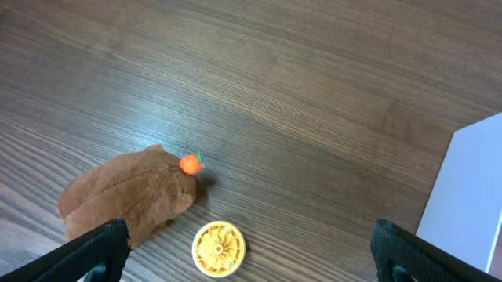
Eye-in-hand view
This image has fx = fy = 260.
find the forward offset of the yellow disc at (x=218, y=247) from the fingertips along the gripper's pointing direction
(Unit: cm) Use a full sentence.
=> Measured along the approach axis, the fingertips are short of the yellow disc at (x=218, y=247) by 10.3 centimeters.
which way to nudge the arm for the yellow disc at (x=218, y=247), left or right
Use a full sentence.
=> To reach the yellow disc at (x=218, y=247), the hand has to go left.
